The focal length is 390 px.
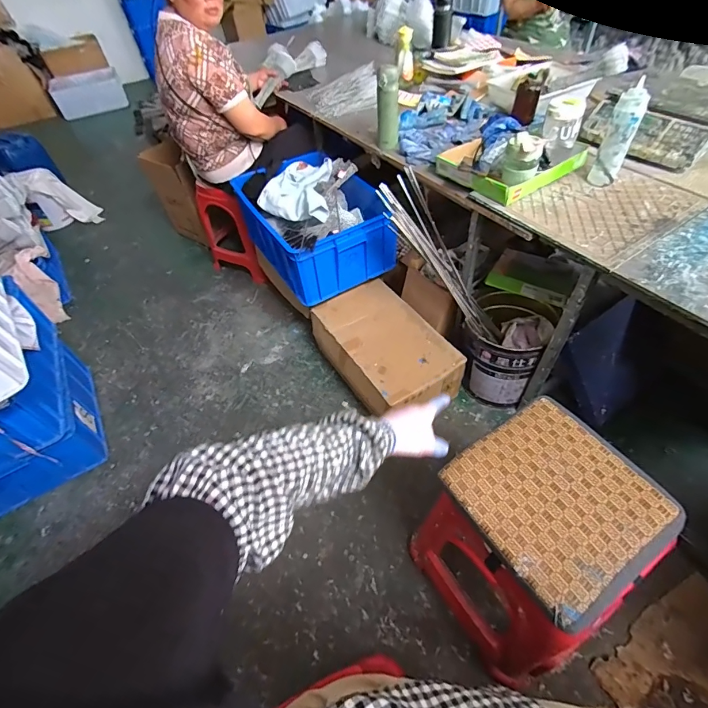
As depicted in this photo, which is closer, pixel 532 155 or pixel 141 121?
pixel 532 155

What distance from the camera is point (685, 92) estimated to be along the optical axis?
94.7cm

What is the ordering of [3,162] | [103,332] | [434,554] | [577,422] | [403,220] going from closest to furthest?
[577,422] < [434,554] < [403,220] < [103,332] < [3,162]

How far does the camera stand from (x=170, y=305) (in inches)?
70.44

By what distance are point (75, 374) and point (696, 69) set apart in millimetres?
2171

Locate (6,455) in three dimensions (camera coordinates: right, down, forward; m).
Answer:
(-0.948, 0.277, 1.074)

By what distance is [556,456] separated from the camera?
2.251 ft

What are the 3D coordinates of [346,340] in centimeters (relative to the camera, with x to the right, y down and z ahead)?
(-2.6, -4.6, 134.2)

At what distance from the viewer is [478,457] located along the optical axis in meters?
0.704

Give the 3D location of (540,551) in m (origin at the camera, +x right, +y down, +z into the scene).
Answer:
(0.284, 0.300, 0.599)

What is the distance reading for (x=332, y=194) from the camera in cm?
123.8

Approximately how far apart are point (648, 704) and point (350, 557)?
72.5 cm

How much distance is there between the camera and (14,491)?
1.163 m

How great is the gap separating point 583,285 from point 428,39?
130.6 centimetres

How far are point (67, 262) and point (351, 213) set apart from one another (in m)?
1.531

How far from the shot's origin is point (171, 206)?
199.7 centimetres

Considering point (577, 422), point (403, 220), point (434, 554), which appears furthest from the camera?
point (403, 220)

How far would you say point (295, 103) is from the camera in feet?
4.989

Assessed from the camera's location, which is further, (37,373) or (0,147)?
(0,147)

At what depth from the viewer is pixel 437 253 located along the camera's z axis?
1171 mm

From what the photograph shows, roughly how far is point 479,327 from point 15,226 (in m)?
1.882

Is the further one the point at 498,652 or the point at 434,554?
the point at 434,554

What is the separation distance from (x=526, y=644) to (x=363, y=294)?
111.2cm
